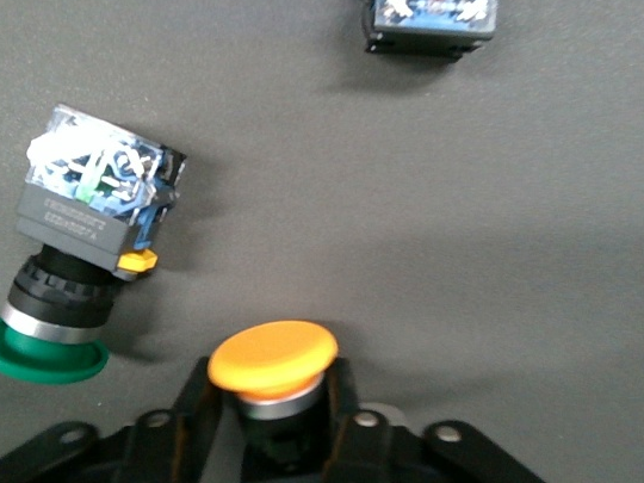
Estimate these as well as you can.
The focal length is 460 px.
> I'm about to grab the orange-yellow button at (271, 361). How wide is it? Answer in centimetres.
Roughly 3.8 cm.
